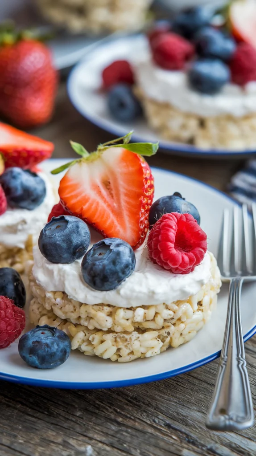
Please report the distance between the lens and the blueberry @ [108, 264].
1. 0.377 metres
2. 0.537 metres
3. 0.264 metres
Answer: 3
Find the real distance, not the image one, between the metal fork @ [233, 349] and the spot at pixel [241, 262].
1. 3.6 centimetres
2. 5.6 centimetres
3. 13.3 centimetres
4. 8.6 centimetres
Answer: 2
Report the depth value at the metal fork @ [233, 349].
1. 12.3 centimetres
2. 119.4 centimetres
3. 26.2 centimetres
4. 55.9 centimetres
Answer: 3
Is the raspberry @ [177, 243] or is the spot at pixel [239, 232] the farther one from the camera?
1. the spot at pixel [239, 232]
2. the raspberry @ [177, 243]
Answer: 1
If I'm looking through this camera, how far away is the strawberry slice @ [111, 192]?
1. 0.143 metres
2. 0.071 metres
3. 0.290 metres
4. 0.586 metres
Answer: 3
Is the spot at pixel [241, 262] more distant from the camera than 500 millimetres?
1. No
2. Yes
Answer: 1
